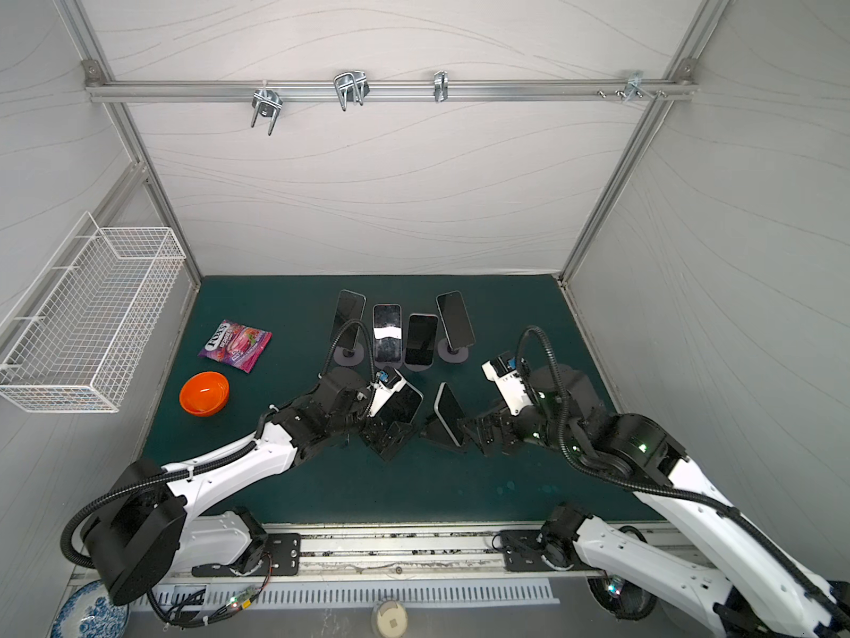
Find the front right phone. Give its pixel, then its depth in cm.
(444, 400), 77.9 cm
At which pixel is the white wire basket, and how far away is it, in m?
(90, 319), 0.728 m
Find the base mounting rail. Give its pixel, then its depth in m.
(388, 551), 0.767 m
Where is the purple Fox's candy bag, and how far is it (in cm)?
(235, 345), 104.3 cm
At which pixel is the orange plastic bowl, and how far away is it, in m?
(205, 393), 0.951 m
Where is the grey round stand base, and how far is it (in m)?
(342, 355), 1.055 m
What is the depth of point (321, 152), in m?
0.950
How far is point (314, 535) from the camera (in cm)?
78.3
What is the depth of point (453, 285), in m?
1.247
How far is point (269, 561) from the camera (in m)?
0.739
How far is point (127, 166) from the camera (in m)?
0.922
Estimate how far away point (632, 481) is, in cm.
46.2
